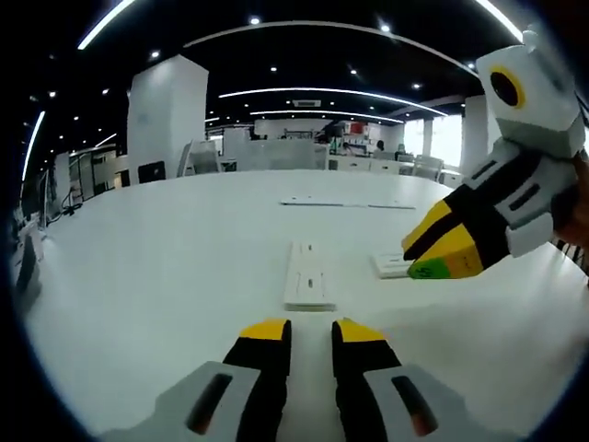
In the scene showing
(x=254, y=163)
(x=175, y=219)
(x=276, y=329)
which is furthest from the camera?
(x=254, y=163)

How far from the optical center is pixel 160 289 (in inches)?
5.02

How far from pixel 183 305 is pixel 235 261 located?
0.069 metres

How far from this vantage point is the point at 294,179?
0.616 meters

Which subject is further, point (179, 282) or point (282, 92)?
point (282, 92)

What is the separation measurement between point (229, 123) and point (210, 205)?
5.825 meters

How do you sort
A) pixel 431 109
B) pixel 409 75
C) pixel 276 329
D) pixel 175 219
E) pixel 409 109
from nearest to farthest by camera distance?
pixel 276 329, pixel 175 219, pixel 409 75, pixel 431 109, pixel 409 109

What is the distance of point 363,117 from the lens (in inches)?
197.64

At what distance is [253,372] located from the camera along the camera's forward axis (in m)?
0.056

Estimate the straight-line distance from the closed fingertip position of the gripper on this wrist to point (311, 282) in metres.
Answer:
0.030

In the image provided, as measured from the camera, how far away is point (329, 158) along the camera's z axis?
220.4cm

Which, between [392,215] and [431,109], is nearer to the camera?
[392,215]

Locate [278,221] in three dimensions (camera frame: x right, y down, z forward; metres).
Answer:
(-0.041, -0.008, 0.274)

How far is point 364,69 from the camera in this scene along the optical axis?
2891mm

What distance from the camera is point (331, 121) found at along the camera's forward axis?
525.1 cm

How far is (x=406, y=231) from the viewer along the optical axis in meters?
0.245

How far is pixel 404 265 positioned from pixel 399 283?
0.026 metres

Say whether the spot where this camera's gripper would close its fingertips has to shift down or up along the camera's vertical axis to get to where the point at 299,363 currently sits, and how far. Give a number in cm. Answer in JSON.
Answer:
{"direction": "down", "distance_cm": 2.2}

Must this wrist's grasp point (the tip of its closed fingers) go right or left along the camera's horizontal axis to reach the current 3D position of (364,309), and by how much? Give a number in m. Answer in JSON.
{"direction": "right", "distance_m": 0.043}

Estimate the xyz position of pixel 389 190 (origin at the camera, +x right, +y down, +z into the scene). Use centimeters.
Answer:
(23.0, -10.4, 50.1)

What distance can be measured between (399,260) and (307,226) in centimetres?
12.7

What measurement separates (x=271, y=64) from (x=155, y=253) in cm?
422.1

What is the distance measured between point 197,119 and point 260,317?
3201mm

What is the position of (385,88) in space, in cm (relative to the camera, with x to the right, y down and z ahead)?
(192.6, -341.7, 362.3)

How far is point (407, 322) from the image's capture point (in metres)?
0.107

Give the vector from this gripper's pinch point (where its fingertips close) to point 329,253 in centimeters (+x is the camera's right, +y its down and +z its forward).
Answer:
(2.5, -2.4, 7.0)

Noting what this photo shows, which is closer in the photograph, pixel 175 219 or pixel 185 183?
pixel 175 219
